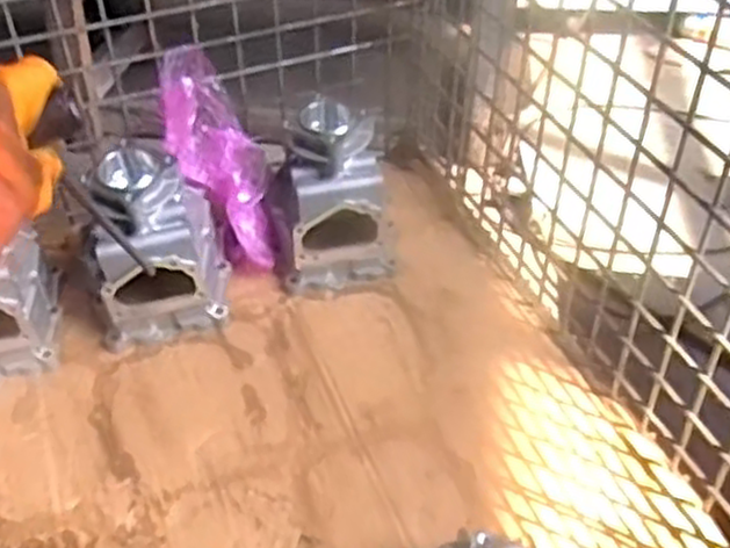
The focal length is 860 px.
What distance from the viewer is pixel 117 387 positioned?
1002 mm

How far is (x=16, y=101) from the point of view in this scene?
0.434m

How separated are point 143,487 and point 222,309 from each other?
25.1cm

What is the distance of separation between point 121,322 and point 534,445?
0.507 meters

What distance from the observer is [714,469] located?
2.745ft

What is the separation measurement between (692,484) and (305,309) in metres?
0.492

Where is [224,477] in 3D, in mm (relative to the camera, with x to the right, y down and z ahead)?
(-151, 219, 917)

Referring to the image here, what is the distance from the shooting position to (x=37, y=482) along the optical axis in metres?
0.909

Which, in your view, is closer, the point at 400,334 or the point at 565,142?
the point at 565,142

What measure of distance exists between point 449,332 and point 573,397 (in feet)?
0.549

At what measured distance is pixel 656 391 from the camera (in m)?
0.893

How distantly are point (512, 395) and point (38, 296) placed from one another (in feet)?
1.901

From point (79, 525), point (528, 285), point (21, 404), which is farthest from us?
point (528, 285)

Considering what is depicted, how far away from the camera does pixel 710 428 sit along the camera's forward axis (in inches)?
32.41

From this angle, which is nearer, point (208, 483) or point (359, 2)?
point (208, 483)

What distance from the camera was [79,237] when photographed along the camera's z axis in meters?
1.200

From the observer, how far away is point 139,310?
1034mm

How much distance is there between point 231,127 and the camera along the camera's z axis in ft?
3.767

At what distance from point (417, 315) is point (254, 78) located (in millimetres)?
390

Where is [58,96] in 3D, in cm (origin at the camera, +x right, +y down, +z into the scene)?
(-16.8, -9.7, 46.3)

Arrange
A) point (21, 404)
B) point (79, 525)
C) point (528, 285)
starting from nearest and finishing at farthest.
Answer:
point (79, 525) → point (21, 404) → point (528, 285)

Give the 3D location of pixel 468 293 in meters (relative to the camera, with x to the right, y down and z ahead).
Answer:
(0.132, 0.025, 1.106)

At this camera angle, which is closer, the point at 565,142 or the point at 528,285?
the point at 565,142
